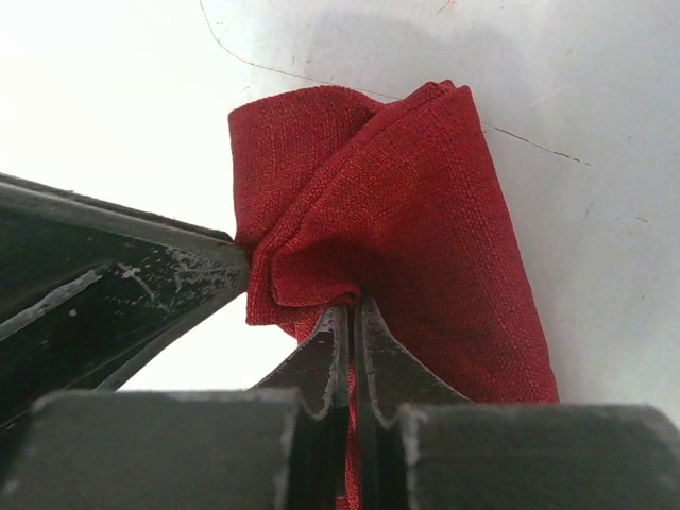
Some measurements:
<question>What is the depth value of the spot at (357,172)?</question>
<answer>11.9 cm</answer>
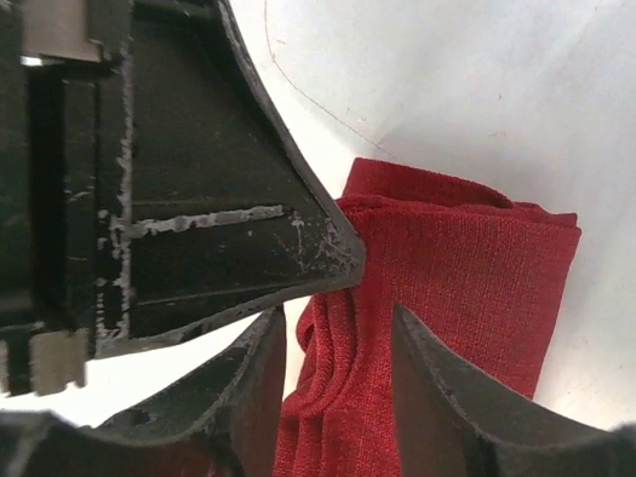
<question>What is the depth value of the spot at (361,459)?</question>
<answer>18.8 cm</answer>
